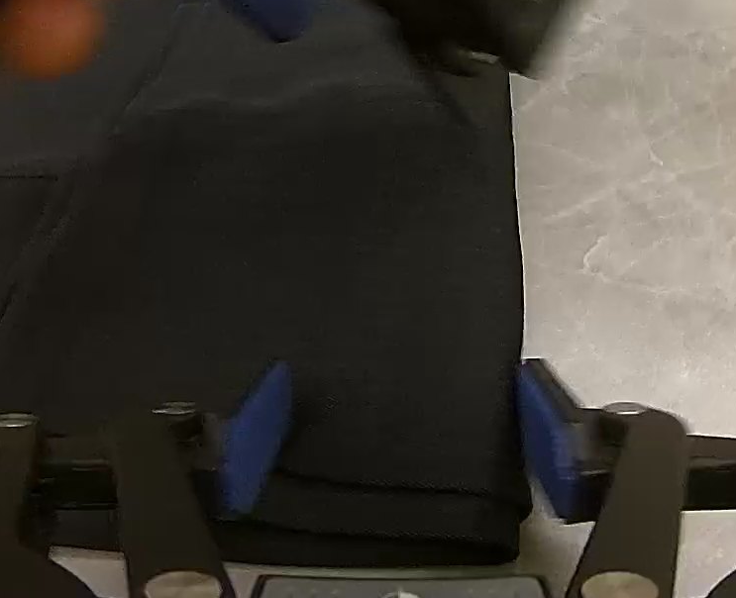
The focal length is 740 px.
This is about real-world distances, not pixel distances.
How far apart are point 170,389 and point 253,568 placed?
4.2cm

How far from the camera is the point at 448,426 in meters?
0.142

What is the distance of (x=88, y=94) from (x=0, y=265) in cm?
10.8

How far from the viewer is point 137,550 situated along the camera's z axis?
0.068m

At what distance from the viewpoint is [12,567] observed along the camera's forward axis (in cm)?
6.2

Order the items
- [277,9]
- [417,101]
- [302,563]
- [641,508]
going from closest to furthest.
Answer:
[641,508]
[302,563]
[277,9]
[417,101]

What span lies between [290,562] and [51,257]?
0.104m

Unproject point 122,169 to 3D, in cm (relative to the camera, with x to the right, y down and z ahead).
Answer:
(-7.1, -3.6, 20.6)

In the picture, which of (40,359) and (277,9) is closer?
(40,359)

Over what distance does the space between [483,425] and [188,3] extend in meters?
0.248

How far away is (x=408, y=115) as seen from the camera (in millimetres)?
238

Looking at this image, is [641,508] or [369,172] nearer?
[641,508]

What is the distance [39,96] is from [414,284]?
0.183m

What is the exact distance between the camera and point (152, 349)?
0.531 ft

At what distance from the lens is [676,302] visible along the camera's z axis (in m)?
0.183

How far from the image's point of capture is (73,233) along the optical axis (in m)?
0.189

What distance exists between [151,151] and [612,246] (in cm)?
13.5

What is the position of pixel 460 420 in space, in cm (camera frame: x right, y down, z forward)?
(1.8, 2.4, 14.3)

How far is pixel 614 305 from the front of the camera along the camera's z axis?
0.185 metres

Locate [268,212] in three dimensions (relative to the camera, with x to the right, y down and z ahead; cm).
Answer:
(-2.5, -2.2, 18.9)

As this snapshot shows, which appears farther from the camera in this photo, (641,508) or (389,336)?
(389,336)

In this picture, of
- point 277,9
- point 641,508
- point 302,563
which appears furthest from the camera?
point 277,9

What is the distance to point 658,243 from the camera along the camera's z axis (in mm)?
198
